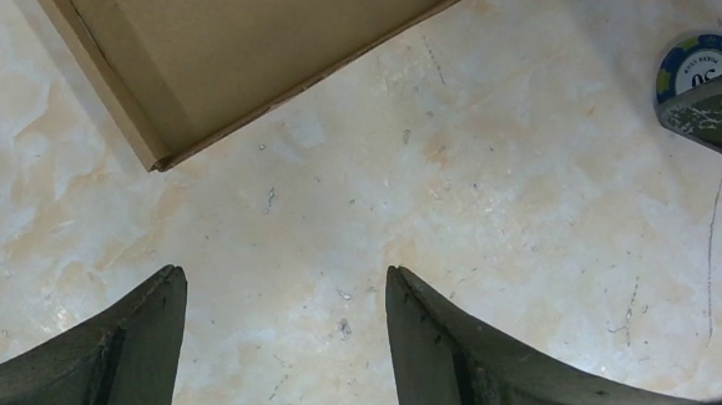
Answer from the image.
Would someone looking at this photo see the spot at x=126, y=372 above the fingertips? No.
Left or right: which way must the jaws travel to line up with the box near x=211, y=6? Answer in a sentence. To reach the box, the hand has to go left.
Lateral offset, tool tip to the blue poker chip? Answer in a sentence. The side-to-side move that centers the gripper on the blue poker chip is 17.9 centimeters to the right.
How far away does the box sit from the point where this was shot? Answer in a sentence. In this image, the depth of the box is roughly 20.7 centimeters.
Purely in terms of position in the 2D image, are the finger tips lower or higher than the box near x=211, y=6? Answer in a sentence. In the 2D image, the finger tips appear lower than the box near x=211, y=6.
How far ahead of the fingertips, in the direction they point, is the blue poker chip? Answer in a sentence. The approach depth from the fingertips to the blue poker chip is about 11.6 centimeters.
